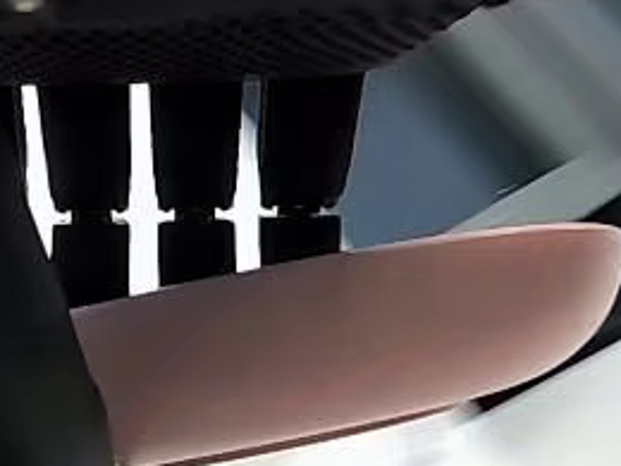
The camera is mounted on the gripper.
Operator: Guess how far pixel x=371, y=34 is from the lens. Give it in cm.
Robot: 7.5 cm
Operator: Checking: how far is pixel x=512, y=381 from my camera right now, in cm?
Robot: 11.1 cm
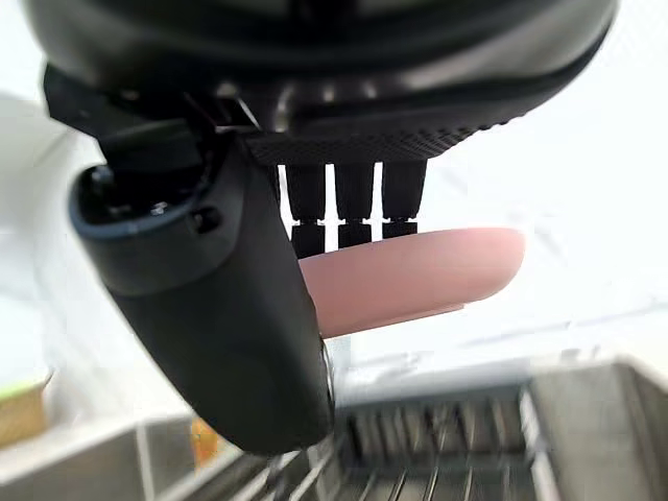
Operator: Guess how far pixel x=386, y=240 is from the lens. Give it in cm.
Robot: 9.7 cm
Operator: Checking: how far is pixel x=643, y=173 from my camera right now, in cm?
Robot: 34.9 cm
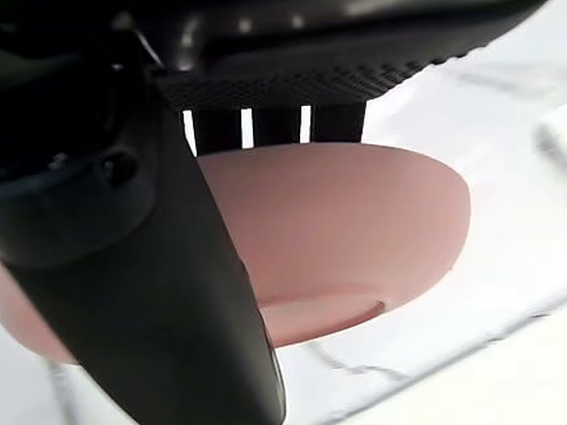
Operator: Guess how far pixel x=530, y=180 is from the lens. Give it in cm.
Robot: 53.2 cm
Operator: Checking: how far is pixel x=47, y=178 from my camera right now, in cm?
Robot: 4.6 cm
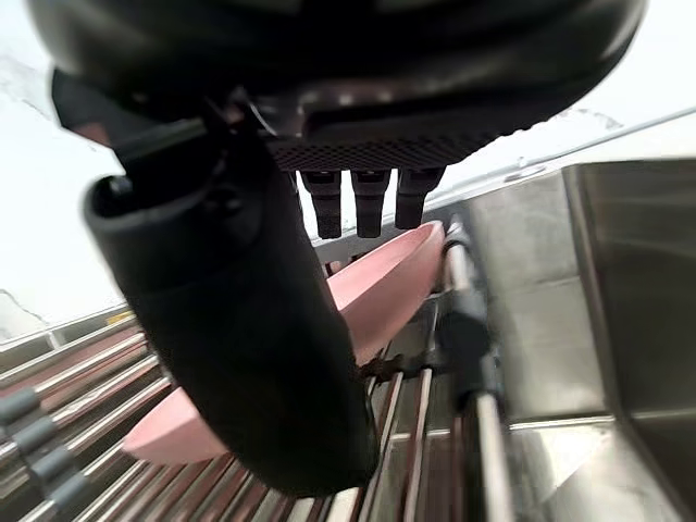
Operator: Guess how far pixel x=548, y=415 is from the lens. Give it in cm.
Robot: 25.4 cm
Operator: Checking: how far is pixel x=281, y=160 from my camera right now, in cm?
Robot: 7.7 cm
